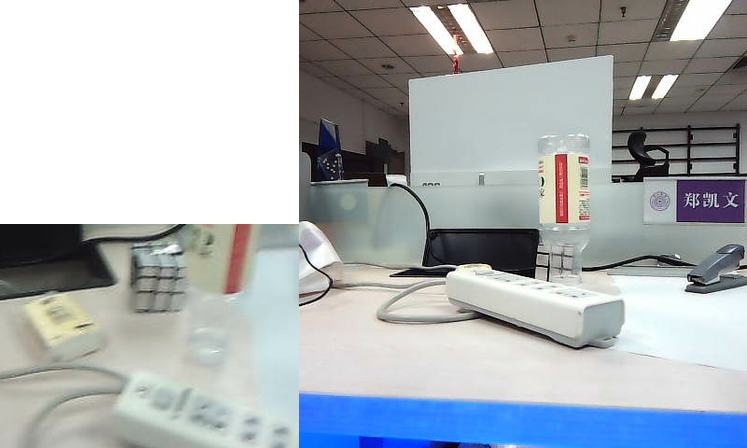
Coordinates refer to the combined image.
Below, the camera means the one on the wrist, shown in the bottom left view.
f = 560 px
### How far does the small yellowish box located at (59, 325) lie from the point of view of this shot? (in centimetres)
About 55 cm.

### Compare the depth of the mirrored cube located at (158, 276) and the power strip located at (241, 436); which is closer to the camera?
It's the power strip.

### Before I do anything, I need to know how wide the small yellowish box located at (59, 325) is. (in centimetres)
I'd estimate 6 cm.

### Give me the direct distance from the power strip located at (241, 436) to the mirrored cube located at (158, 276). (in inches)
Estimated: 9 in.

